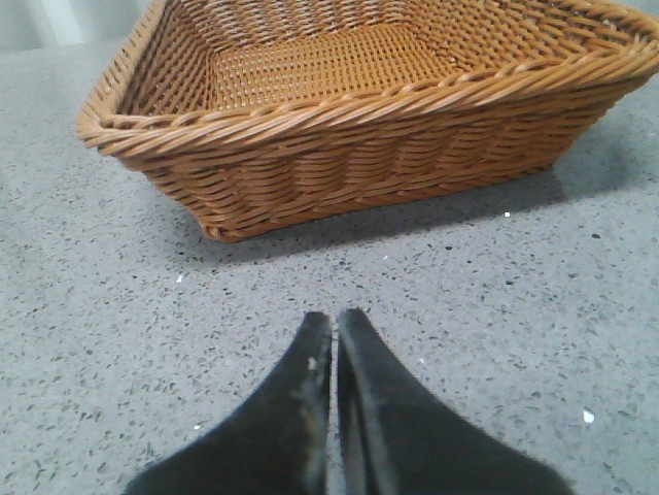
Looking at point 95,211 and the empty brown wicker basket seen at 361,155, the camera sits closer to the empty brown wicker basket seen at 361,155.
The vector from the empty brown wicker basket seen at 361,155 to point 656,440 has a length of 13.2 centimeters.
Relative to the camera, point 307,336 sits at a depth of 10.0 centimeters.
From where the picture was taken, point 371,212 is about 24.1 centimeters away.
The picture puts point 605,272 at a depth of 19.3 centimeters.
